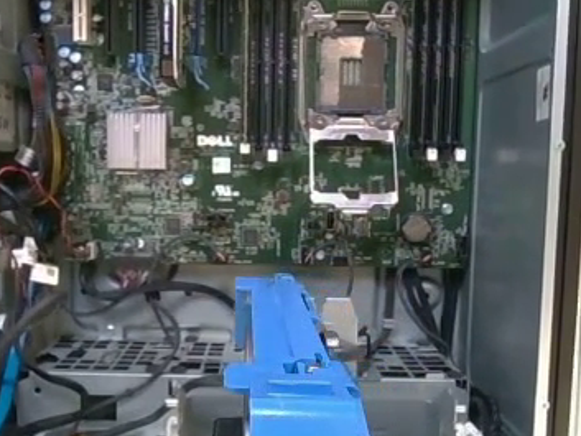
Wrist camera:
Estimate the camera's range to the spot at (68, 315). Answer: 50.4 cm.
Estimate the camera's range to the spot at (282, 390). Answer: 12.1 cm.
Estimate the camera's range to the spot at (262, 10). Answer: 48.4 cm.
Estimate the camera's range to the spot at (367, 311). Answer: 52.6 cm.
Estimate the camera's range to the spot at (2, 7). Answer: 42.6 cm.
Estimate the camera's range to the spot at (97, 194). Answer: 48.9 cm.
